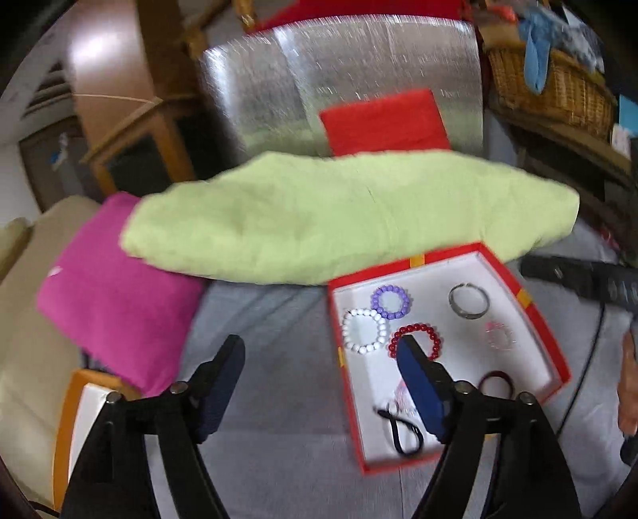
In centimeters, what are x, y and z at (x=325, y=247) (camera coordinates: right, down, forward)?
(0.9, -3.5, 33.1)

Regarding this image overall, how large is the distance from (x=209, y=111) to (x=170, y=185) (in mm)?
311

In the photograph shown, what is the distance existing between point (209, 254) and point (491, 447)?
1.413 ft

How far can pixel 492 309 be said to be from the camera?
276 millimetres

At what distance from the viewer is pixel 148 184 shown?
0.662 meters

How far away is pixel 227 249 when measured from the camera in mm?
321

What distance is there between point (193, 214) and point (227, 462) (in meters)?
0.347

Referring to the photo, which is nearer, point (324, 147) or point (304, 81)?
point (304, 81)

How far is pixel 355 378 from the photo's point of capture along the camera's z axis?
0.270 meters

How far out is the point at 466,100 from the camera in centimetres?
60.0

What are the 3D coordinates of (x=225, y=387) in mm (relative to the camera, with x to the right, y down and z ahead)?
(-36, 43, 81)

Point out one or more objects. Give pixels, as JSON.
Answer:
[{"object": "red box", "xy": [556, 351]}]

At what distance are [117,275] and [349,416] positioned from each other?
0.421 m

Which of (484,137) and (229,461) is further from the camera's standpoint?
(484,137)

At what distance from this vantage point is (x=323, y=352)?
30.5 centimetres

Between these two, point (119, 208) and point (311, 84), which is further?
point (311, 84)

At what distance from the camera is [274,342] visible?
12.86 inches

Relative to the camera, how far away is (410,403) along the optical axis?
0.749 feet
